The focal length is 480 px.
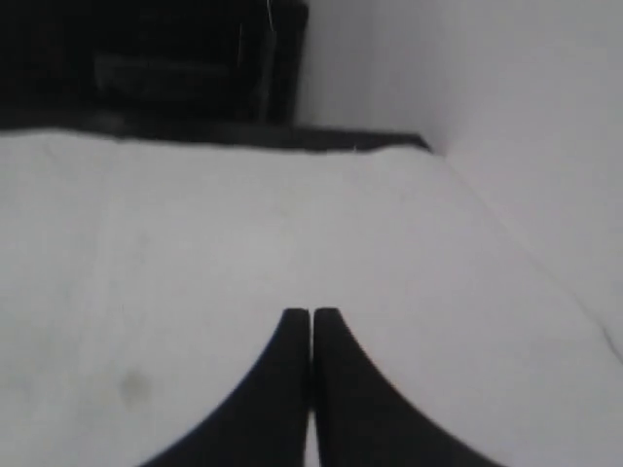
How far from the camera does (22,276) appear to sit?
0.412 m

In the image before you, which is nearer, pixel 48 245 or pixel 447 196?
pixel 48 245

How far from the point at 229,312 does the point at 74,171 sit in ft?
1.060

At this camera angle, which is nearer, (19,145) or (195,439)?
(195,439)

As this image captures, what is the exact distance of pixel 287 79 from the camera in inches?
53.34

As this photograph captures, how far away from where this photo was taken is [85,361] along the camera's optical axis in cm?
34.1

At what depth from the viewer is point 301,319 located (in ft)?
0.355

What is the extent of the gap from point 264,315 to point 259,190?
0.241 metres

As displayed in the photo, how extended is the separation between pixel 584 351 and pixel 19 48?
4.075 ft

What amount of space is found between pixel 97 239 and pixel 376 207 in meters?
0.325

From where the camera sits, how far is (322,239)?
0.526m

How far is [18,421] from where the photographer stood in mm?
294

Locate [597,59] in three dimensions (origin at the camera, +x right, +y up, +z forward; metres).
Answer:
(0.199, 0.106, 0.336)

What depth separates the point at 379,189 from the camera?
0.646 meters

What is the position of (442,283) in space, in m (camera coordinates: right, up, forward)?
(0.129, -0.072, 0.472)

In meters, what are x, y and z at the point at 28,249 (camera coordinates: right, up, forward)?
(-0.263, -0.036, 0.445)

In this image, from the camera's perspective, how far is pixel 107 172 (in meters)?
0.602

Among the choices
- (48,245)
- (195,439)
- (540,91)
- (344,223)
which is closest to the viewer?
(195,439)

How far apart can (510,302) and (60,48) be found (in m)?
1.161

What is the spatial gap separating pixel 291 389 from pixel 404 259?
443 mm

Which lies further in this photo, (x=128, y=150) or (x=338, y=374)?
(x=128, y=150)

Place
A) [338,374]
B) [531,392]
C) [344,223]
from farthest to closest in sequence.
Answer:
[344,223]
[531,392]
[338,374]

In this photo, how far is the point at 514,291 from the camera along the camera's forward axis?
44.9 centimetres
